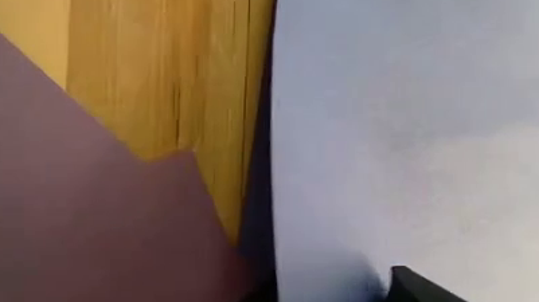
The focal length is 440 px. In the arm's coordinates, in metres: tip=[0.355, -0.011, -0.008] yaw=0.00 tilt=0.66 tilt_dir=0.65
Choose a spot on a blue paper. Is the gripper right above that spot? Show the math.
Blue paper: at (479, 145)
Spot straight below the gripper: (320, 281)
Gap right in the image ≈ 0.070 m
Gap up in the image ≈ 0.045 m
Image right, in the arm's axes = (cos(yaw), sin(yaw)) = (cos(0.00), sin(0.00)) = (1.000, 0.000)
Image up, in the arm's axes = (-sin(yaw), cos(yaw)) = (0.000, 1.000)
Move = gap right × image right + gap up × image up = 0.070 × (1.000, 0.000) + 0.045 × (0.000, 1.000) = (0.070, 0.045) m
Target = tip + move = (0.355, -0.011) + (0.070, 0.045) = (0.425, 0.034) m
Distance to move = √(0.070² + 0.045²) = 0.083 m
Lined up (within 0.02 m)? 0.083 ≥ 0.02, so no
